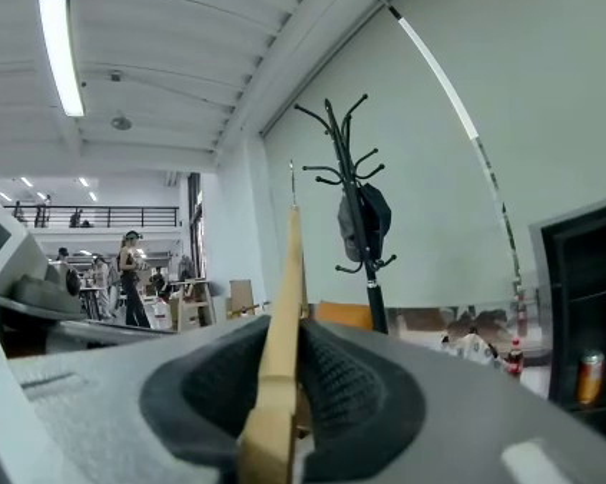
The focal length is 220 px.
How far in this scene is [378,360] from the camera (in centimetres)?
7.2

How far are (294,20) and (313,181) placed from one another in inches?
50.62

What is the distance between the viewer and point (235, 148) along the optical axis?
2.351m

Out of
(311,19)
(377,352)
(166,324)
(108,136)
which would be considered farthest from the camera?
(166,324)

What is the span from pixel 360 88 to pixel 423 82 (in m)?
0.441

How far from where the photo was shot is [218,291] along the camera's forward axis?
3198 millimetres

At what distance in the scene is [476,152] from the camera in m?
0.750

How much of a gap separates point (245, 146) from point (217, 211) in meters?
1.285

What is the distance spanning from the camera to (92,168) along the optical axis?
196.4 cm

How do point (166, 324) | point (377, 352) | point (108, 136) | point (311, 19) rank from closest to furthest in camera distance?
point (377, 352), point (311, 19), point (108, 136), point (166, 324)

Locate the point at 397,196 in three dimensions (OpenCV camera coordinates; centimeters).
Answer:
(50.5, -23.0, 108.7)

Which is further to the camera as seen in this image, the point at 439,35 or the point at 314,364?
the point at 439,35

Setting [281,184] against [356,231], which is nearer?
[356,231]

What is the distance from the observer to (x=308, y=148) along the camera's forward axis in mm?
1629

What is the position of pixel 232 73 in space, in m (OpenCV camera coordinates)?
(-0.657, -1.585, 1.615)

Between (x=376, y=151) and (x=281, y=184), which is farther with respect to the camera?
(x=281, y=184)

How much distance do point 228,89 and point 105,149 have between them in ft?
6.089

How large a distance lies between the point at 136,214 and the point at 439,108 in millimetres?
6750

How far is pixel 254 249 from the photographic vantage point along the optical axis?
206.7cm

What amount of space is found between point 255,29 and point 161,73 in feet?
3.110

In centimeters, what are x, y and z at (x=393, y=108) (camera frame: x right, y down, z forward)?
(51.8, -73.0, 102.3)

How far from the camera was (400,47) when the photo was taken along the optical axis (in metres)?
0.897

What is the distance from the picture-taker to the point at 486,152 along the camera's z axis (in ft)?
2.357
